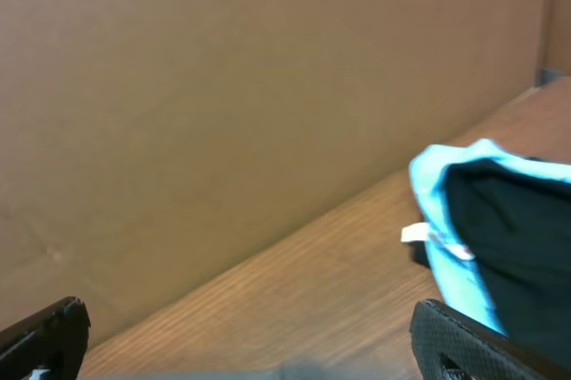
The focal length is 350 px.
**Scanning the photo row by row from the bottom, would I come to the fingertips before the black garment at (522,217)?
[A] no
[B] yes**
B

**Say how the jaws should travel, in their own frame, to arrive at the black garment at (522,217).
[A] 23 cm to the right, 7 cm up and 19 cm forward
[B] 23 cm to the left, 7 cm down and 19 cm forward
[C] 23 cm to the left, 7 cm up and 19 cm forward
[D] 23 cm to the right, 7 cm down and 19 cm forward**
D

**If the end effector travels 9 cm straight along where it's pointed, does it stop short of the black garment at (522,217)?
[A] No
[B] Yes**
B

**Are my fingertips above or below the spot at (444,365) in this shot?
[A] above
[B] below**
A

